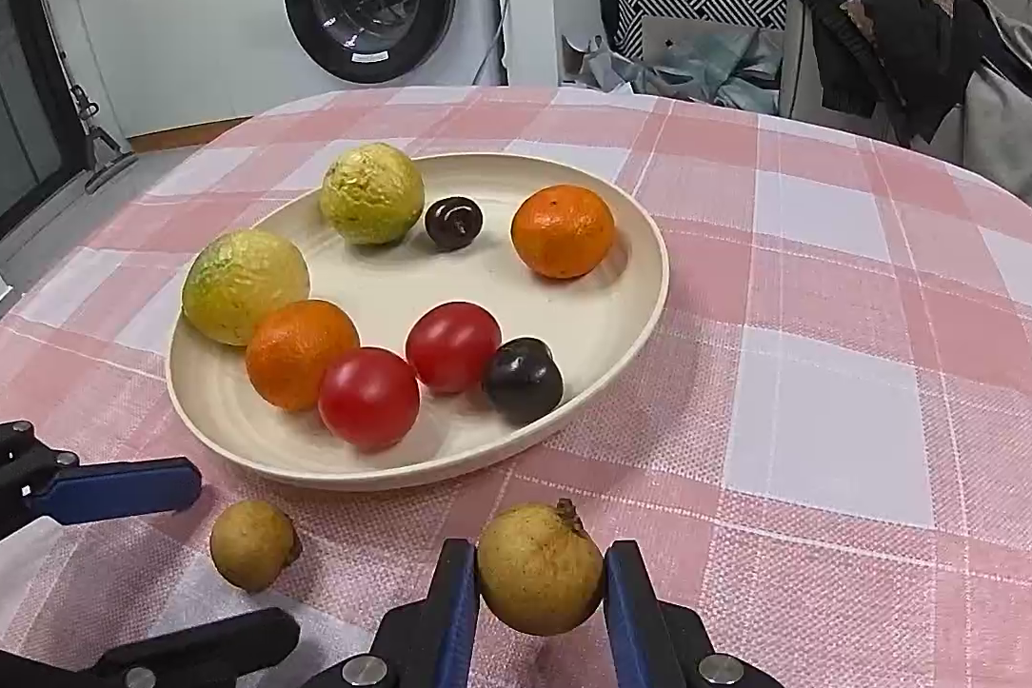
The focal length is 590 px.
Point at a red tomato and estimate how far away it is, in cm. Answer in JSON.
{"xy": [450, 346], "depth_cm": 17.9}
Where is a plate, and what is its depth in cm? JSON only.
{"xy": [593, 321], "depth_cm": 21.6}
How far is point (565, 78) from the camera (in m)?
1.192
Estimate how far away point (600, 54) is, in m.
1.156
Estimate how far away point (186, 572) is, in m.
0.161
